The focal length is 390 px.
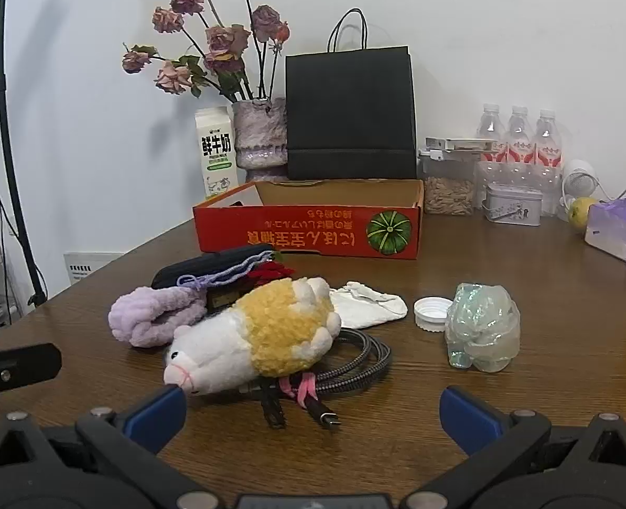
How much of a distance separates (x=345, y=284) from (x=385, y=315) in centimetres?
10.1

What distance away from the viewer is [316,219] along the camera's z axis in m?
0.519

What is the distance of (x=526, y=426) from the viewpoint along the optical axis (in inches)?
2.92

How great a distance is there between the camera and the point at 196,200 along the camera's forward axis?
1.022 meters

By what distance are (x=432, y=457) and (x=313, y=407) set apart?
8.2 cm

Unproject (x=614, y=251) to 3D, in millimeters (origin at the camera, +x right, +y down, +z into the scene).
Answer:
(479, -20, 487)

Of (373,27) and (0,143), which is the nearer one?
(373,27)

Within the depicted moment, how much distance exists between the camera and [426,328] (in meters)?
0.334

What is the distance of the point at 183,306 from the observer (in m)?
0.359

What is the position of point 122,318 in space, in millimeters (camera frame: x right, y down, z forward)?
(-169, 53, 314)

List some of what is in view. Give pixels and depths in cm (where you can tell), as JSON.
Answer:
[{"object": "white bottle cap", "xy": [432, 310], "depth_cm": 33.9}, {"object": "white cloth", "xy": [368, 311], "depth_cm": 35.7}, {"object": "coiled black cable", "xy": [347, 369]}, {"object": "black pouch", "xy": [214, 264]}, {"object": "iridescent figurine", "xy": [484, 335], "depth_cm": 25.6}, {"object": "open red cardboard box", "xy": [313, 230], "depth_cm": 52.6}]

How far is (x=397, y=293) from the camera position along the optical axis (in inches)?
16.29

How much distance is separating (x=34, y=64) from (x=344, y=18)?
112.9cm

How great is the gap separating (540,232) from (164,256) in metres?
0.646

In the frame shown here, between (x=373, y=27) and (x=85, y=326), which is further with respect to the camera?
(x=373, y=27)

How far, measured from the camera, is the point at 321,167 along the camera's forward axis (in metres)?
0.772

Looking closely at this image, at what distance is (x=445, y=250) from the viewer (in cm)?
53.5

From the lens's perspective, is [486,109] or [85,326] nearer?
[85,326]
